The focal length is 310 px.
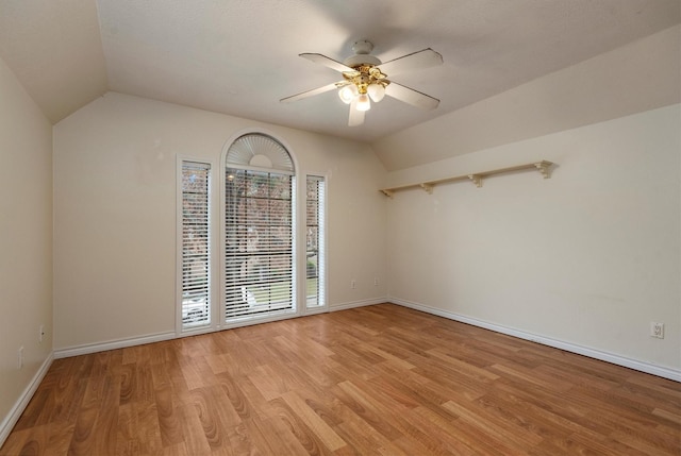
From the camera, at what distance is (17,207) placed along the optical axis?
2.08m

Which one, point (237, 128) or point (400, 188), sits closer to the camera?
point (237, 128)

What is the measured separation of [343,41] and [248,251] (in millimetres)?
2655

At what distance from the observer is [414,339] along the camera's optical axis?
3465 millimetres

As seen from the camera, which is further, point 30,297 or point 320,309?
point 320,309

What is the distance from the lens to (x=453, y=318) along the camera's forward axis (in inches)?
168

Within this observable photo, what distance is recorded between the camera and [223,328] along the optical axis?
12.4 ft

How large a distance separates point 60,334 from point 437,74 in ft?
14.0

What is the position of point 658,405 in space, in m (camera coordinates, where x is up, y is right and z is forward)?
(-1.22, 2.18, 2.16)

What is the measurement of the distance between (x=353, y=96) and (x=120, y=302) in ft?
10.1

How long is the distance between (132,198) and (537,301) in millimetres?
4467

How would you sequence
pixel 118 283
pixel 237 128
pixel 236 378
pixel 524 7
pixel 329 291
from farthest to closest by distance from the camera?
pixel 329 291
pixel 237 128
pixel 118 283
pixel 236 378
pixel 524 7

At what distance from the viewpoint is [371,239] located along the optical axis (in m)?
5.19

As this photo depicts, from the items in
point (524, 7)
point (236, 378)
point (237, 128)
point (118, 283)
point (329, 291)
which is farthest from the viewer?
point (329, 291)

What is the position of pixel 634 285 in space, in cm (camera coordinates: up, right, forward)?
(-50, 257, 275)

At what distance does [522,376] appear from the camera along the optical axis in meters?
2.59

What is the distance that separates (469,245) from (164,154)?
12.6ft

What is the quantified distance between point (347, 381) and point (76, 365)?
2.44 m

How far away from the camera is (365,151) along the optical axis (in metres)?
5.12

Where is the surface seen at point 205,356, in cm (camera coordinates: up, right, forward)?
(-123, -129, 300)

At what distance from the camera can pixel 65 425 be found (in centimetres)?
194

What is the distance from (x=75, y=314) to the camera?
303 cm

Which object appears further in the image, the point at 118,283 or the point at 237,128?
the point at 237,128
